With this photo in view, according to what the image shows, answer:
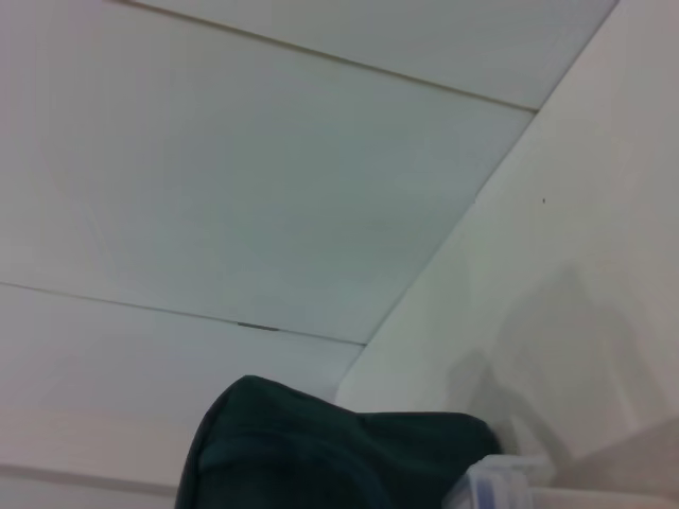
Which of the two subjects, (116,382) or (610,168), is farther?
(116,382)

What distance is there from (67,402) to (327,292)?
469 mm

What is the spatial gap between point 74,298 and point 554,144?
1.468 ft

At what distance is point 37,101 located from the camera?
1.291 ft

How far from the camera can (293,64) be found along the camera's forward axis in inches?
14.69

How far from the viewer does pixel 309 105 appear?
0.398 meters

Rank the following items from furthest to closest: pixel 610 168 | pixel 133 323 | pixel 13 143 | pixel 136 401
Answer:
pixel 136 401 > pixel 133 323 > pixel 13 143 > pixel 610 168

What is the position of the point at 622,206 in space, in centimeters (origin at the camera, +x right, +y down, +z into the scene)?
(13.1, -2.4, 30.8)

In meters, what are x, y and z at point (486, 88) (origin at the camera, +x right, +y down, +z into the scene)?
(0.085, -0.102, 0.392)

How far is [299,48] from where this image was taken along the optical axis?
364 millimetres

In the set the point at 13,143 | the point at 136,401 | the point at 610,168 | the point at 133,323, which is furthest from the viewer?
the point at 136,401

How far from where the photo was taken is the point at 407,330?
1.898ft

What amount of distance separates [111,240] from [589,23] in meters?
0.375

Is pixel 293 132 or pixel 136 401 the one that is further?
pixel 136 401

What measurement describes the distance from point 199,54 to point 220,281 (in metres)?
0.250

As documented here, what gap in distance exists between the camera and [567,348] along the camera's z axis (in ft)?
1.066

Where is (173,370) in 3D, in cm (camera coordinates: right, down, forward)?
(-20.4, 13.4, 75.9)

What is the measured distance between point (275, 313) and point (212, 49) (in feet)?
1.026

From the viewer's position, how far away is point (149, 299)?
0.603 m

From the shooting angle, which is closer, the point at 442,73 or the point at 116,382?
the point at 442,73

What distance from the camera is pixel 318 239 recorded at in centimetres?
51.7

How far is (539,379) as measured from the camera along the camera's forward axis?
1.131 feet

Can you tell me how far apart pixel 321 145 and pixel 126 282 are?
0.823 ft
